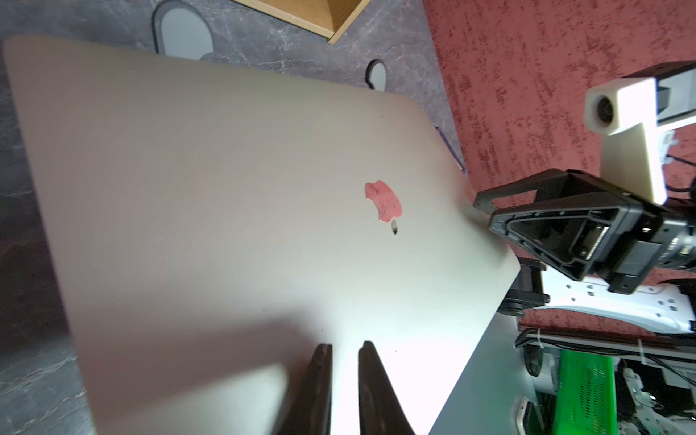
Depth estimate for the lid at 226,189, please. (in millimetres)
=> Around 108 mm
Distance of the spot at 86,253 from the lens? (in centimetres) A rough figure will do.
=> Around 8 cm
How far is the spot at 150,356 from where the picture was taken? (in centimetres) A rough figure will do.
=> Around 8 cm
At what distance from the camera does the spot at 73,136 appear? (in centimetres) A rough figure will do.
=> Around 9 cm
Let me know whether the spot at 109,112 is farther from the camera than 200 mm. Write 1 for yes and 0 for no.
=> 0
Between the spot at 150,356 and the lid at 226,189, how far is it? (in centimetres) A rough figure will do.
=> Around 6 cm
